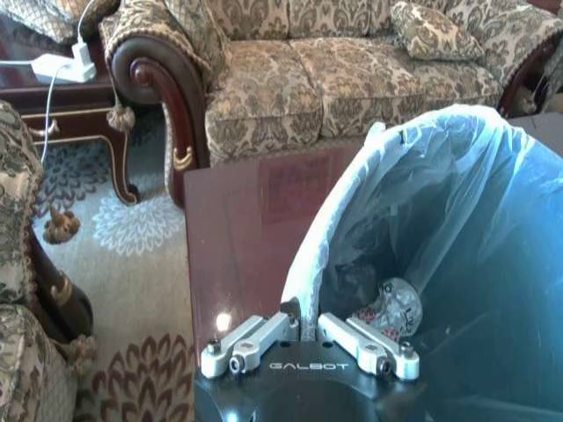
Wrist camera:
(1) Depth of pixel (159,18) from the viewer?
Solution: roughly 1.081 m
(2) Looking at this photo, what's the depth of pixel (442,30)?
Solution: roughly 1.551 m
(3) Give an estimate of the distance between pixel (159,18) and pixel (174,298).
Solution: roughly 0.824 m
